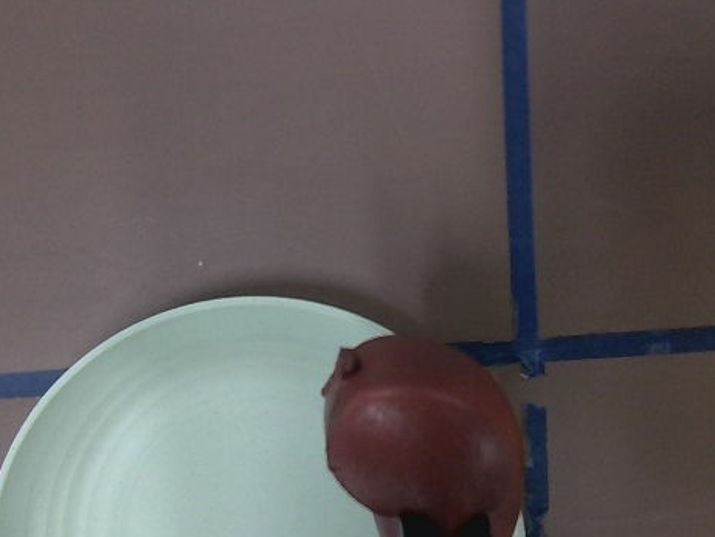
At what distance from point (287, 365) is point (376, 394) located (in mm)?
130

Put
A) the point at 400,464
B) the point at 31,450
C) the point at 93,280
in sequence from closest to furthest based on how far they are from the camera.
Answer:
the point at 400,464 < the point at 31,450 < the point at 93,280

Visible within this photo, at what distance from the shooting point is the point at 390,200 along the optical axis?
0.284m

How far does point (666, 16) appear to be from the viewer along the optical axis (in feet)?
0.919

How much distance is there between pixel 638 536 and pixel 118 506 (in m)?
0.210

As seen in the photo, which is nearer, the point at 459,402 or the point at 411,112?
the point at 459,402

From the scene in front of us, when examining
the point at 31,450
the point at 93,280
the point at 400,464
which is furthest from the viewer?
the point at 93,280

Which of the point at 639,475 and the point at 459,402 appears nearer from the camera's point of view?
the point at 459,402

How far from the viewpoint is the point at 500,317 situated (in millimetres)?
284

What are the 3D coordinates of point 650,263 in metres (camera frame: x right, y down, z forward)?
(0.117, -0.002, 0.282)

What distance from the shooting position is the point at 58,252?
0.287 m

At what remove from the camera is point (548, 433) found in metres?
0.284

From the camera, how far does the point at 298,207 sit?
11.23 inches

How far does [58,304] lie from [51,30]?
10.6cm

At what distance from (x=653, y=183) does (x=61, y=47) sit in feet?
0.775

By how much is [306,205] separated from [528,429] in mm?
126

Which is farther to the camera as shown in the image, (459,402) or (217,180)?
(217,180)

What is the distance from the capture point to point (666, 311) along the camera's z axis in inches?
11.12

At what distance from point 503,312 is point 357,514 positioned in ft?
0.325

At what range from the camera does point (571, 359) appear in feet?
0.931

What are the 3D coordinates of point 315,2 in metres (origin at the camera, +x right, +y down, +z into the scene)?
(-0.016, -0.102, 0.283)

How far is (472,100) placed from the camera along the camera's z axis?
0.928 feet

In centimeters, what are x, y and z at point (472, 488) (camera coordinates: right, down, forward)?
(2.4, 4.6, 14.9)
